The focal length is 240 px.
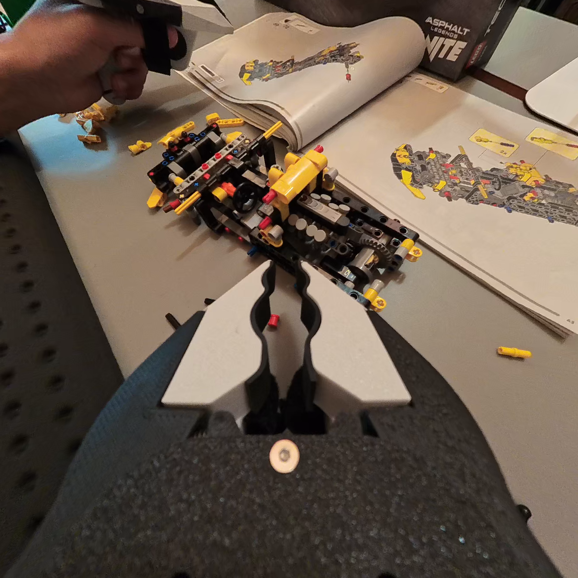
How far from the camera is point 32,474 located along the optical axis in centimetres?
12.9

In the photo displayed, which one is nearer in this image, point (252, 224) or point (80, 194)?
point (252, 224)

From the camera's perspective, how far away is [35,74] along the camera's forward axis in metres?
0.211

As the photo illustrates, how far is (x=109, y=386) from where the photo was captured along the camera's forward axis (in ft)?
0.512

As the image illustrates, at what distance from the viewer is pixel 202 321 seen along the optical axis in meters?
0.090

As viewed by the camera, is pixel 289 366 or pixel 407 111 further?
pixel 407 111

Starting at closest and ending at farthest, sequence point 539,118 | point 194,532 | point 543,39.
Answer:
point 194,532
point 539,118
point 543,39

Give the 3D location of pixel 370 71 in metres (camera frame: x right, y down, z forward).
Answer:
(0.082, -0.219, 0.244)

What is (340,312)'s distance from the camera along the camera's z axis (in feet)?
0.307

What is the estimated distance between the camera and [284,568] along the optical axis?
0.037 m

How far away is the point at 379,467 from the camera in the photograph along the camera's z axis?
0.048 metres

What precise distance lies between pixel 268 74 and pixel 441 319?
340 mm

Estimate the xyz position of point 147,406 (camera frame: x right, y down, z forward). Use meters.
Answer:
(-0.036, 0.030, 0.063)

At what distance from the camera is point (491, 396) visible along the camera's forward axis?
0.150 m

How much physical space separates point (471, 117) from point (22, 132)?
1.699 ft

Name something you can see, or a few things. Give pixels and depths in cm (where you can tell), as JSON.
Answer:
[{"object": "table", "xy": [438, 328], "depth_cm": 16.9}, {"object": "loose red pin", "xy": [273, 320]}, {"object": "half-built chassis", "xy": [275, 203], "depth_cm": 15.9}]

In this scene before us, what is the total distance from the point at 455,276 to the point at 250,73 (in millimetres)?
343

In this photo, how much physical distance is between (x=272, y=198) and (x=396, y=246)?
0.104 meters
